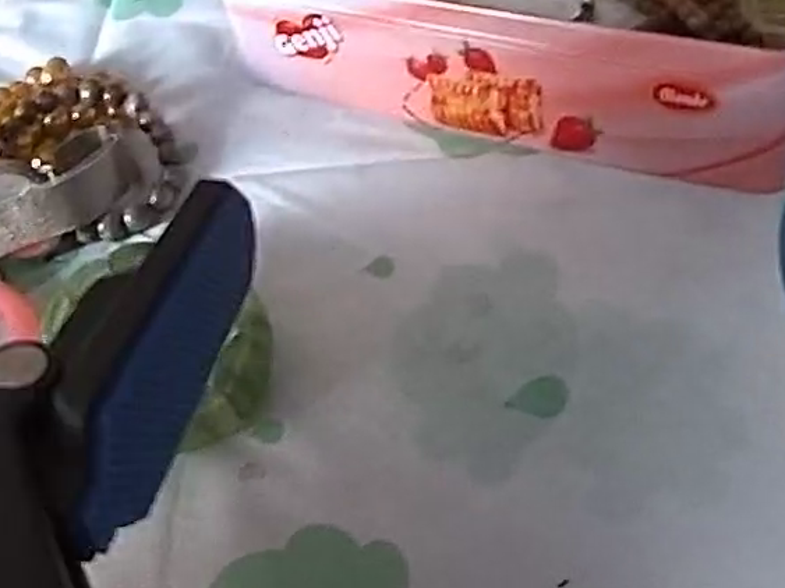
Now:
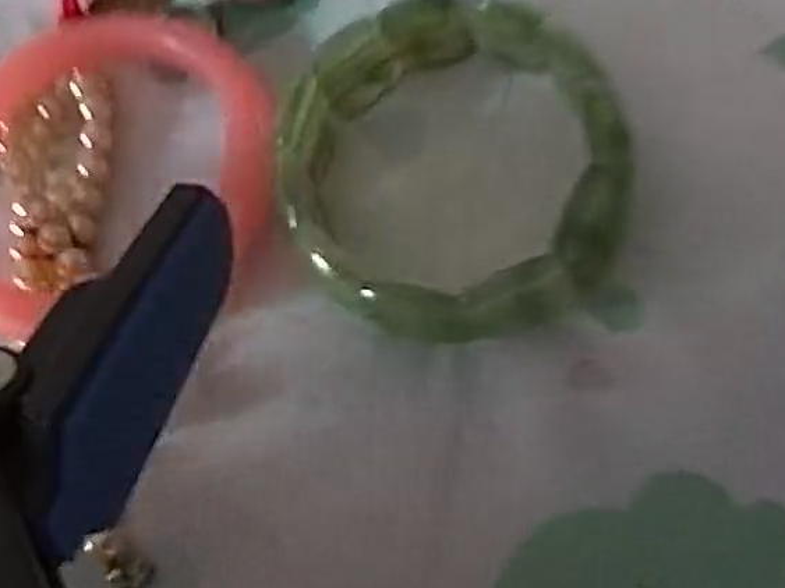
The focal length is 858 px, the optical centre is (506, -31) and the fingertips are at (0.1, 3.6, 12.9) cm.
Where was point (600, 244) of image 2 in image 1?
[250, 388]
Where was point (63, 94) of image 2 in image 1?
out of view
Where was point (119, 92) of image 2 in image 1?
out of view
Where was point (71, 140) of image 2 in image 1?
out of view
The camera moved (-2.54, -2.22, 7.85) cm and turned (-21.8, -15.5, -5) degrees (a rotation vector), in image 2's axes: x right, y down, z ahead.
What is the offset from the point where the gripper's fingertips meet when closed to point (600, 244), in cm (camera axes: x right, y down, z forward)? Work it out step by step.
Same point in image 1: (250, 388)
Lens distortion: too large to triangulate
Depth by eye ~ 12.5 cm
Right of the camera ~ 1.4 cm
Down from the camera ~ 4.2 cm
Offset = (right, down, depth) - fingertips = (1.4, 4.2, 12.5) - (0.1, 3.6, 12.9) = (1.3, 0.6, -0.4) cm
If I closed now, would that point be between the fingertips? yes
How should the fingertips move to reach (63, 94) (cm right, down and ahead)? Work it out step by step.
Same point in image 1: out of view, so can't triangulate
Depth by eye ~ 16.3 cm
Right of the camera ~ -9.4 cm
Down from the camera ~ 2.7 cm
Offset = (right, down, depth) - fingertips = (-9.4, 2.7, 16.3) - (0.1, 3.6, 12.9) = (-9.5, -0.9, 3.4) cm
If I closed now, would that point be between the fingertips? no
